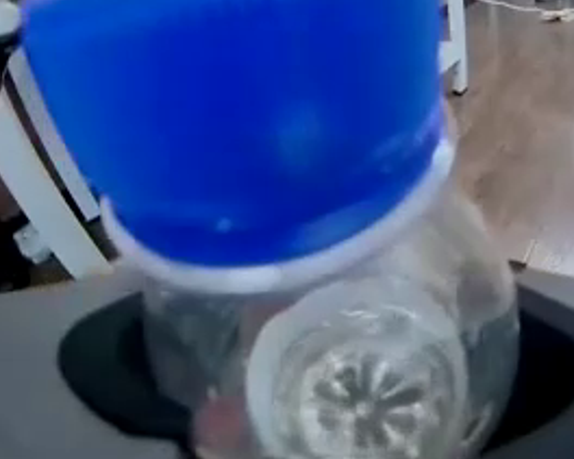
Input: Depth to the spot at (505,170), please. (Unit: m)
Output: Looks like 0.623 metres.
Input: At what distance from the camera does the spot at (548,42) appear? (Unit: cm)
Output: Somewhere near 99.4 centimetres.
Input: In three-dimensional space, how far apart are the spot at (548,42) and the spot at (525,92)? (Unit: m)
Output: That's roughly 0.582 metres.
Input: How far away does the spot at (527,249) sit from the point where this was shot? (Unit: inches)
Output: It's roughly 19.4 inches from the lens.
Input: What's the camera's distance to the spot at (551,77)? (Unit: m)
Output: It's roughly 0.809 metres from the lens.
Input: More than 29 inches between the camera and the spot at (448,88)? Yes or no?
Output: yes
